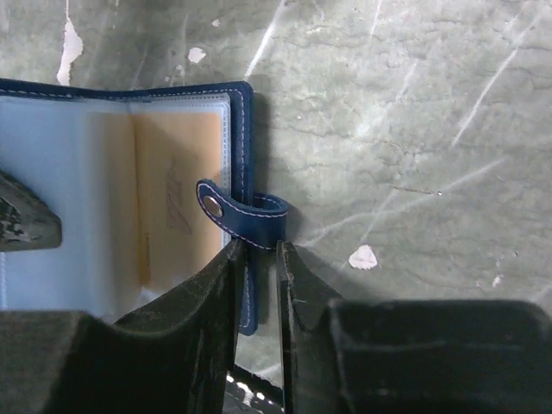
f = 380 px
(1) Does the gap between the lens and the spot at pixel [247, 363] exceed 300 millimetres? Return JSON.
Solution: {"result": false}
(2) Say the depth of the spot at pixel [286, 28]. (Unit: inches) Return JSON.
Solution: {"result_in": 5.3}
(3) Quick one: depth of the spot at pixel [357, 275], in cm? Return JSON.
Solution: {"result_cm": 14.1}
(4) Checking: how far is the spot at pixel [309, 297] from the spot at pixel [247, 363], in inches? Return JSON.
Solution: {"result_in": 4.0}
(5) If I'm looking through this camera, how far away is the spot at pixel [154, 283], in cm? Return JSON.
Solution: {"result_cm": 18.0}
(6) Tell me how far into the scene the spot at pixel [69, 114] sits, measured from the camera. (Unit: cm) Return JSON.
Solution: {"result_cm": 13.4}
